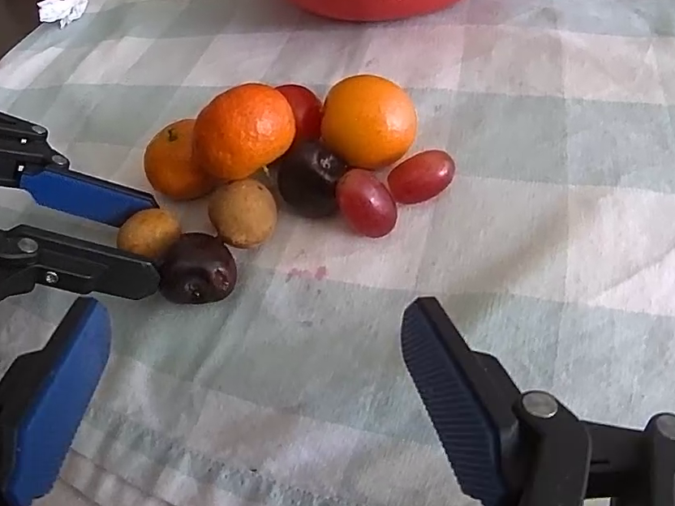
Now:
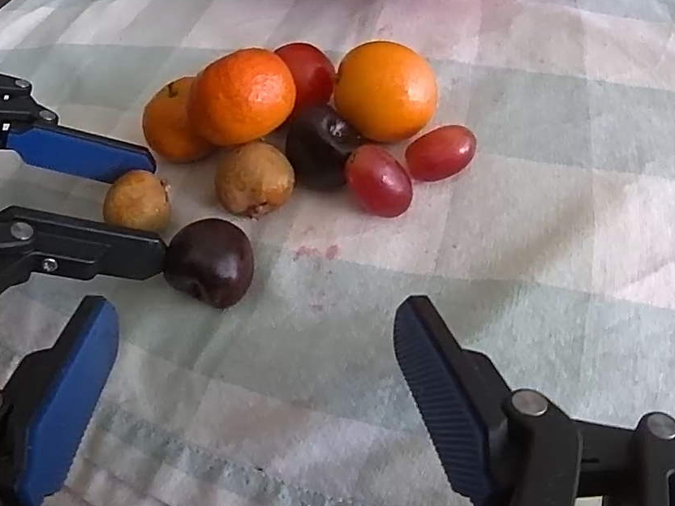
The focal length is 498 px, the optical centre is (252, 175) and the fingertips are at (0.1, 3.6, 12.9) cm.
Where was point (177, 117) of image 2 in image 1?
[178, 154]
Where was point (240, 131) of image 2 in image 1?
[236, 166]
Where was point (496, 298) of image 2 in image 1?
[471, 310]
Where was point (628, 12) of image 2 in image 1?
[607, 29]
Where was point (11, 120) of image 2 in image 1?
[26, 162]
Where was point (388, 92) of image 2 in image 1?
[368, 124]
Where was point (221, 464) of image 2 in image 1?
[219, 466]
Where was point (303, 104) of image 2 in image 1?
[295, 138]
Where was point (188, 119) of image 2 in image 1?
[189, 154]
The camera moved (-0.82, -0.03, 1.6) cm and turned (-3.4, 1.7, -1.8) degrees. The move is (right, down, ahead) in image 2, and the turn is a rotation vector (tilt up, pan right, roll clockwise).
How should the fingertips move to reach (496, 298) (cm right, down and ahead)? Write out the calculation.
In image 1: (471, 310)
Lens distortion: too large to triangulate
Depth by eye ≈ 13.7 cm
Right of the camera ≈ 7.5 cm
Down from the camera ≈ 3.8 cm
From the fingertips = (right, down, depth) − fingertips = (7.5, 3.8, 13.7) − (0.1, 3.6, 12.9) = (7.4, 0.2, 0.8) cm
Between the fingers? no
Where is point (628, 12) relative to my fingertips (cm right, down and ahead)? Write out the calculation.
In image 1: (607, 29)
Lens distortion: too large to triangulate
Depth by eye ≈ 19.8 cm
Right of the camera ≈ 20.0 cm
Down from the camera ≈ -8.7 cm
From the fingertips = (right, down, depth) − fingertips = (20.0, -8.7, 19.8) − (0.1, 3.6, 12.9) = (19.9, -12.3, 6.9) cm
Between the fingers? no
